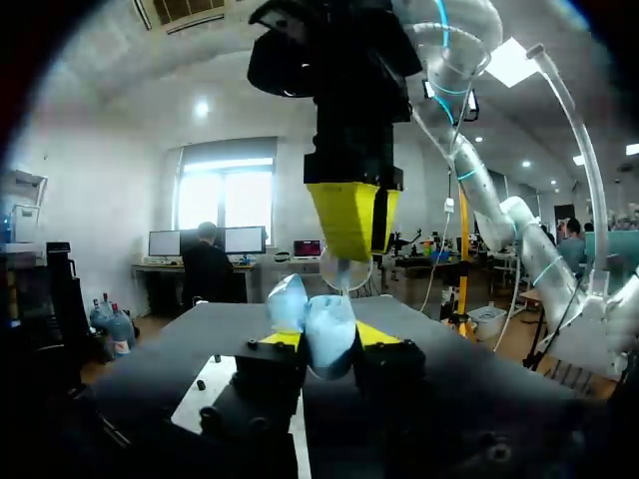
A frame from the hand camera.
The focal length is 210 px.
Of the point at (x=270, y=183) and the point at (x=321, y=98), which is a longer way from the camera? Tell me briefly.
the point at (x=270, y=183)
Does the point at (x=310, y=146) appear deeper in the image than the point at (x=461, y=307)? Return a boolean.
True
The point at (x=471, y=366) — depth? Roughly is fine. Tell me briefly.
Close to 23 centimetres.
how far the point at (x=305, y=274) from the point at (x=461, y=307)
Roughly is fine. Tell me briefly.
Roughly 176 centimetres.
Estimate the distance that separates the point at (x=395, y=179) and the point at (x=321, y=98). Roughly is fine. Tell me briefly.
Looks like 6 centimetres.
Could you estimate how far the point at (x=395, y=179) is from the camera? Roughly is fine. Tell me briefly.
It's roughly 10 centimetres from the lens.
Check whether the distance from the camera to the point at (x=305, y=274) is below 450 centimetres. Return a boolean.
True
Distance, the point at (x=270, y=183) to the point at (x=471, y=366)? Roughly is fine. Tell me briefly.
Roughly 301 centimetres in a straight line.
